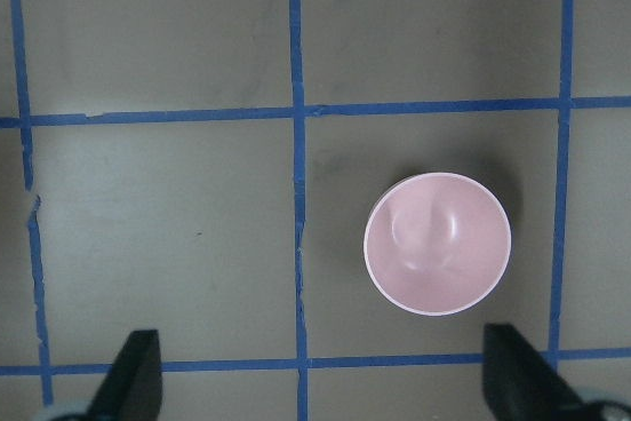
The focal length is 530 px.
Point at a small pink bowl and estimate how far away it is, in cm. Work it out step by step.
Position in the image: (438, 231)
Opposite edges: (364, 244), (510, 244)
Apparent span = 510 - 364 = 146 px
Actual span ~ 12.2 cm
Distance from the camera = focal length * actual span / apparent span = 530 * 12.2 / 146 = 44.3 cm
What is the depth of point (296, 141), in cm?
47.8
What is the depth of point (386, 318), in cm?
50.2
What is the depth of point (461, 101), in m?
0.473
